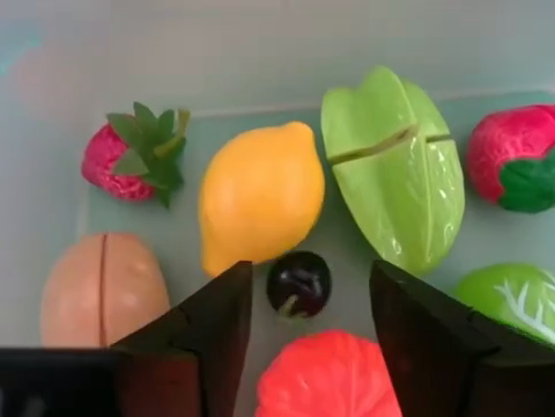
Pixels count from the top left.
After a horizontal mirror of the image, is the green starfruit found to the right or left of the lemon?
left
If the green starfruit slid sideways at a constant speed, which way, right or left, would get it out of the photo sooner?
right
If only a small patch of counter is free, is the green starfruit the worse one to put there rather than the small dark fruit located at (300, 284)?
yes
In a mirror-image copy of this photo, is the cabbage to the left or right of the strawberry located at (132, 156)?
left
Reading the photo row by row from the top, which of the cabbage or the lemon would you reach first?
the lemon
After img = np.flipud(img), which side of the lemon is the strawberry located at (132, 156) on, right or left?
left
